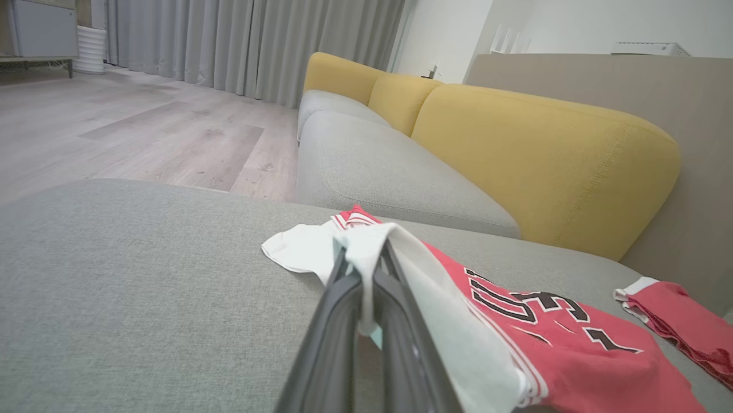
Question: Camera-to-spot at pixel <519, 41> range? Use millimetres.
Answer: roughly 1683 millimetres

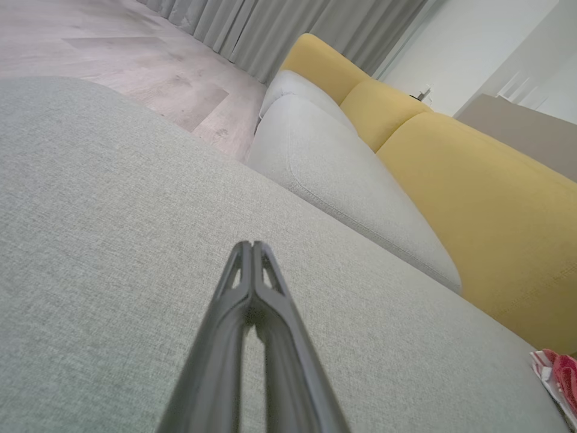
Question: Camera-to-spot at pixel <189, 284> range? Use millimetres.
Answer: roughly 184 millimetres

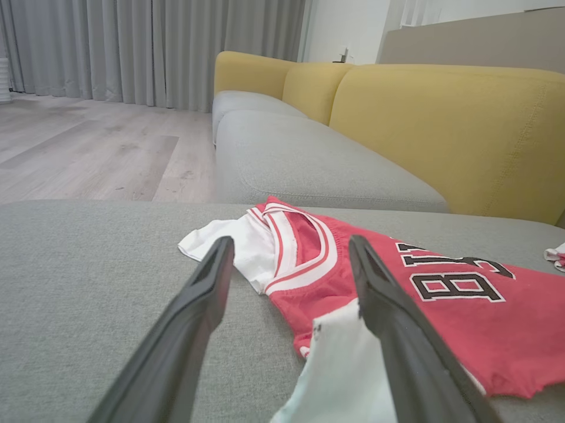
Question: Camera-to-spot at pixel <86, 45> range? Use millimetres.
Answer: roughly 2947 millimetres

